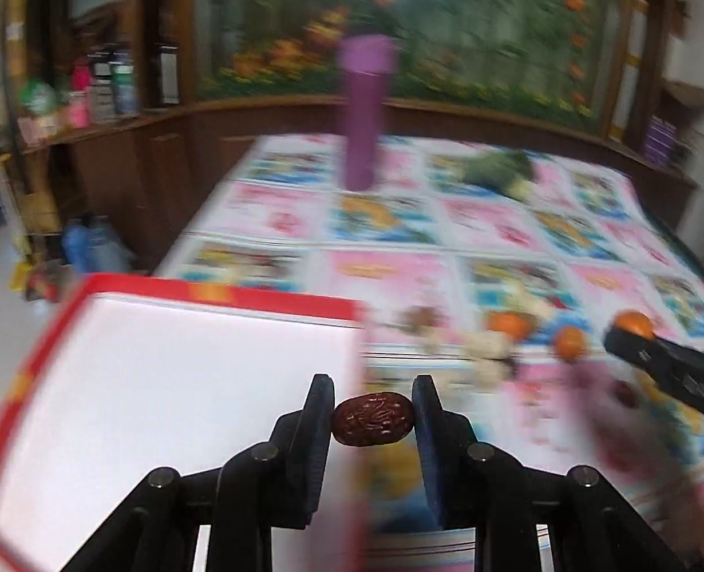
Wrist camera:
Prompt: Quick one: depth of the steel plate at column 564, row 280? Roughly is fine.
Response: no steel plate in view

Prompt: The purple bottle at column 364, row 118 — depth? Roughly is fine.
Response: 435 mm

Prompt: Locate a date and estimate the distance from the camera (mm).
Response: column 373, row 420, 109 mm

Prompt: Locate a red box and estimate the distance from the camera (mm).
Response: column 194, row 300, 281 mm

